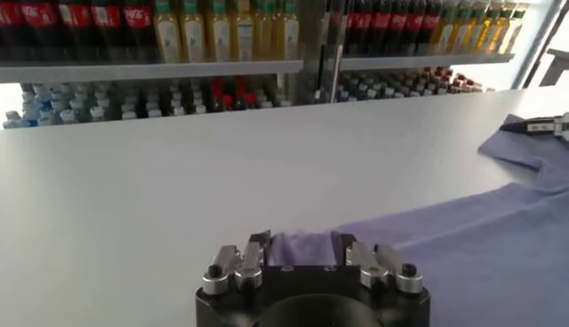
**pixel [274, 51] or pixel [295, 248] nearer to camera
Format: JSON**
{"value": "pixel [295, 248]"}

**Report the point-to-point distance between pixel [295, 248] and pixel [203, 18]. [centimetres] Format: JSON**
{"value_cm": 78.6}

**checking depth order, pixel [371, 70] or pixel [214, 212] nearer the camera? Format: JSON**
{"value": "pixel [214, 212]"}

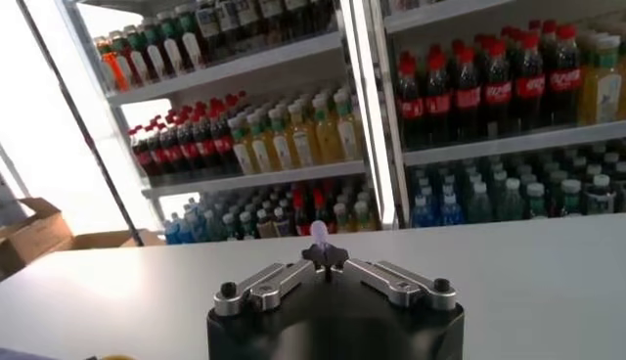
**pixel [154, 192] or pixel [153, 328] nearer to camera
Format: JSON**
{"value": "pixel [153, 328]"}

**Report the point-to-point distance between pixel [474, 252] and pixel [154, 192]. [centimetres] Format: JSON**
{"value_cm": 117.6}

**checking depth order, pixel [243, 66] or pixel [201, 95] nearer the camera? Format: JSON**
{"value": "pixel [243, 66]"}

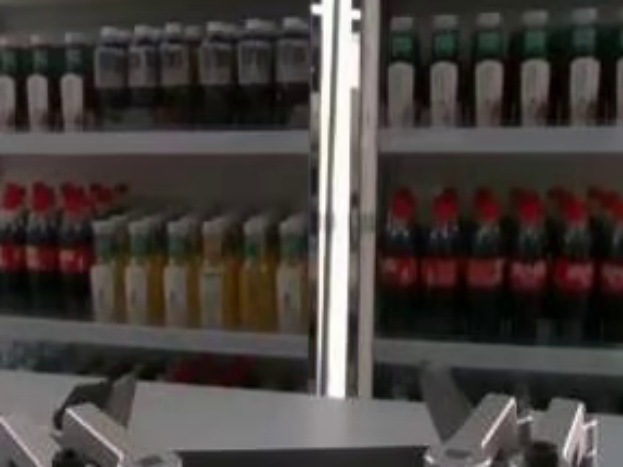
**Report the point-to-point distance between pixel [113, 33] and pixel [409, 246]. [centimetres] Format: JSON**
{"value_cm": 68.0}

**checking depth order, pixel [113, 33] or pixel [354, 177] nearer the camera? Format: JSON**
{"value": "pixel [354, 177]"}

